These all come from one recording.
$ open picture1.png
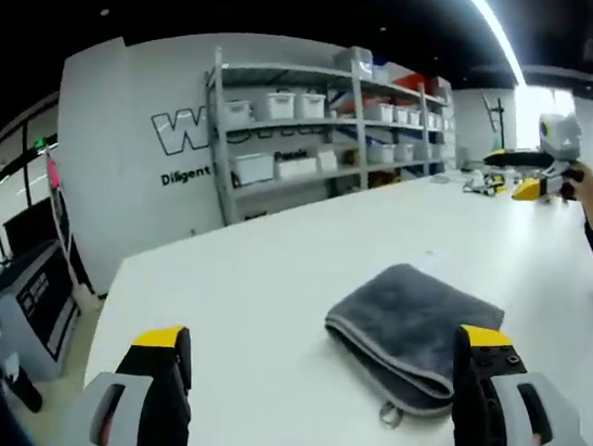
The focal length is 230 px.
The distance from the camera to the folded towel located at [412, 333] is 0.2 m.
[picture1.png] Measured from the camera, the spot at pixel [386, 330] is 0.2 m away.
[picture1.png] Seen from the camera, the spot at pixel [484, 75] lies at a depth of 3.0 m.
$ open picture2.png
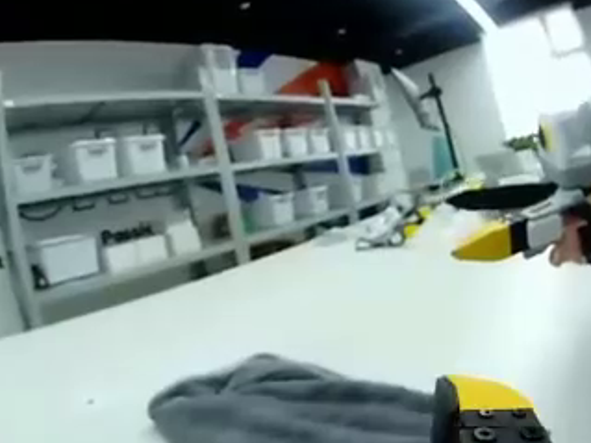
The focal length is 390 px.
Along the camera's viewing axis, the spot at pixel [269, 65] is 4.4 m out.
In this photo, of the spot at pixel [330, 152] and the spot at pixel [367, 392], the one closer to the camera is the spot at pixel [367, 392].
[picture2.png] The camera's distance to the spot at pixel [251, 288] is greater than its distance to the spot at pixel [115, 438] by 0.7 m.
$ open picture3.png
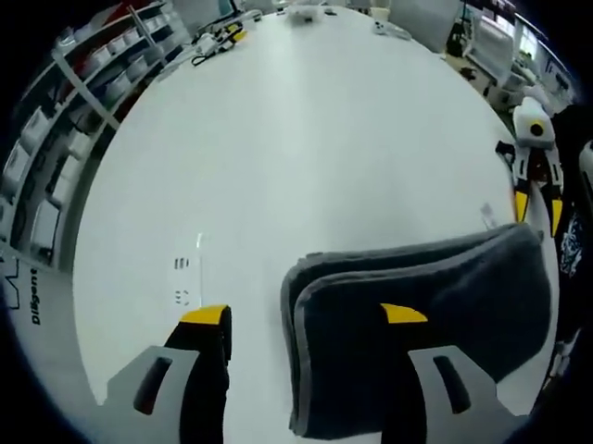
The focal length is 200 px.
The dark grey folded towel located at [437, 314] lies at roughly 0.1 m from the camera.
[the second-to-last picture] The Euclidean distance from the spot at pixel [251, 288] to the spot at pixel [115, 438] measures 0.7 m.
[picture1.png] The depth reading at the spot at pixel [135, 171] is 1.8 m.
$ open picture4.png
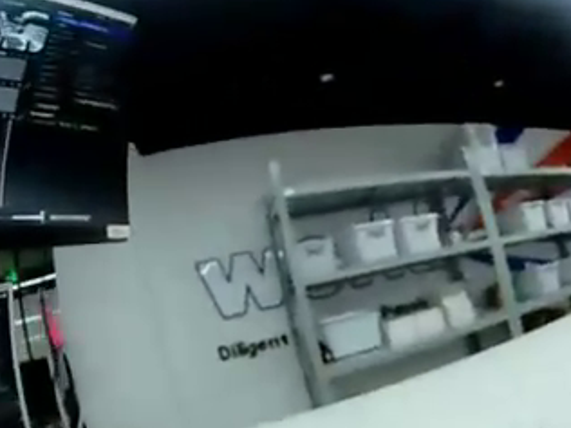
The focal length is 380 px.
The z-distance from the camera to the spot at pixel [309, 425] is 0.9 m.
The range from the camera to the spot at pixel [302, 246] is 2.5 m.
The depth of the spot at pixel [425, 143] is 3.5 m.
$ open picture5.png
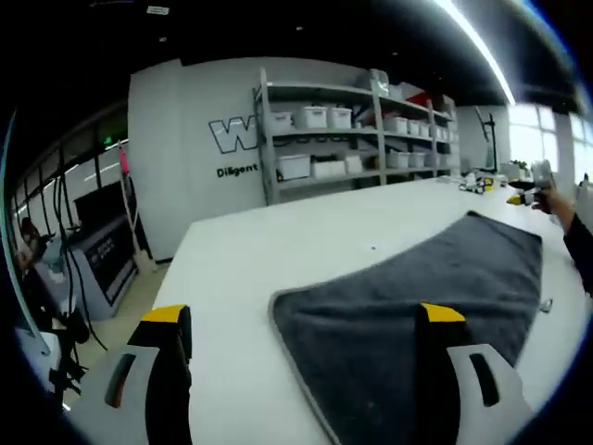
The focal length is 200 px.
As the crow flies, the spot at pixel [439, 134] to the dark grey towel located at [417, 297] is 4.1 m.
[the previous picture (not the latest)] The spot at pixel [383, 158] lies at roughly 3.4 m from the camera.
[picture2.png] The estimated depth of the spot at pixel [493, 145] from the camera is 5.4 m.
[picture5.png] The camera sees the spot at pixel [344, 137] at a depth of 2.8 m.
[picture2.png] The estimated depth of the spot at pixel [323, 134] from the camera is 3.8 m.
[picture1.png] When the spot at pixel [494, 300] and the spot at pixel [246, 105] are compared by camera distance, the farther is the spot at pixel [246, 105].
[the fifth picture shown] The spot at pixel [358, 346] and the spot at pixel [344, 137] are 3.1 m apart.
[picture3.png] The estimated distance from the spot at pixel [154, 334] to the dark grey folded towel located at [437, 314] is 0.3 m.
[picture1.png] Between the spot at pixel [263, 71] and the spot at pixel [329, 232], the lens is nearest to the spot at pixel [329, 232].
